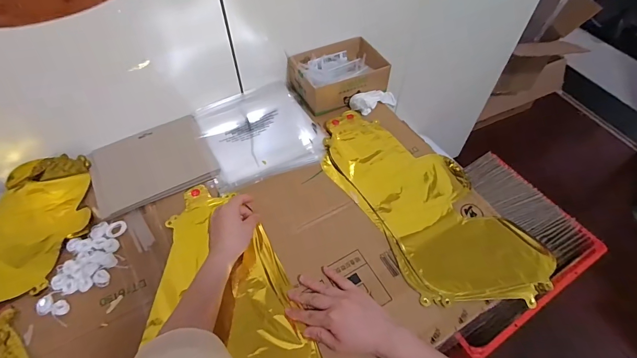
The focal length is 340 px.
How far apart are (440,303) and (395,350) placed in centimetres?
11.6

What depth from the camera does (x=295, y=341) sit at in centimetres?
45.7

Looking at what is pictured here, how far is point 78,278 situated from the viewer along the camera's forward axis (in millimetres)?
499

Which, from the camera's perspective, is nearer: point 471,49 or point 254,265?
point 254,265

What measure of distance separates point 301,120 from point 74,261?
451mm

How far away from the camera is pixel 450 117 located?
1412 mm

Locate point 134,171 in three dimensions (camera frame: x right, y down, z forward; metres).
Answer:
(-0.336, -0.013, 0.618)

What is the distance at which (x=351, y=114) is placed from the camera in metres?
0.710

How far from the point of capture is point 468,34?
3.993ft

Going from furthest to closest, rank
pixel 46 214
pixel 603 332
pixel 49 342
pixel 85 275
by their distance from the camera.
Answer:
pixel 603 332 > pixel 46 214 > pixel 85 275 > pixel 49 342

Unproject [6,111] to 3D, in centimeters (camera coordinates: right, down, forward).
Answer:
(-50.4, -10.8, 54.6)

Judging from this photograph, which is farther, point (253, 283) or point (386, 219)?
point (386, 219)

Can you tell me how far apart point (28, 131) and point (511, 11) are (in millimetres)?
1327

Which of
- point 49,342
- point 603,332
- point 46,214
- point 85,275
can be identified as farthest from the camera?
point 603,332

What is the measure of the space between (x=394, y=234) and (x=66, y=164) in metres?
0.598

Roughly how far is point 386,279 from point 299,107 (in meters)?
0.388

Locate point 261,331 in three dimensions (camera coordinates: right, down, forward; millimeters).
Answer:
(-78, 208, 464)

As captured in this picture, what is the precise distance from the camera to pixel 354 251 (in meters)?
0.536

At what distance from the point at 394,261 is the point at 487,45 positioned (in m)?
1.036

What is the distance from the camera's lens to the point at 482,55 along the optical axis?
4.066 feet

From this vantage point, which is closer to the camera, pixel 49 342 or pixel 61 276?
pixel 49 342

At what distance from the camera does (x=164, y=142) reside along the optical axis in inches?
25.89

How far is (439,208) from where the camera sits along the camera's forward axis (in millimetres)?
574
